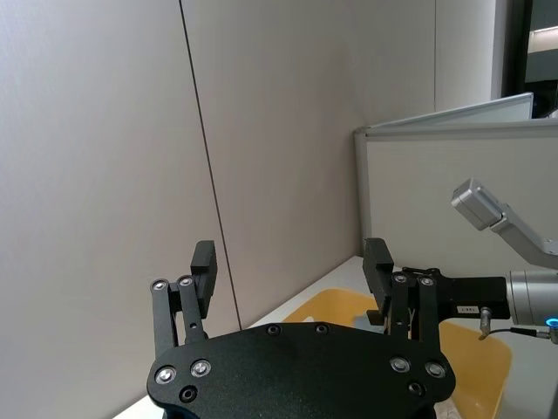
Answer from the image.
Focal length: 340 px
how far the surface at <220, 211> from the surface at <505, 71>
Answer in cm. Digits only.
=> 202
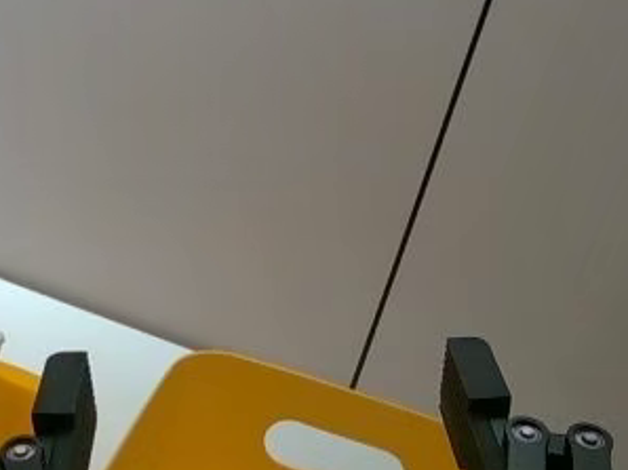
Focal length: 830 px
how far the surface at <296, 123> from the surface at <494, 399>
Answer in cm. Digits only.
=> 44
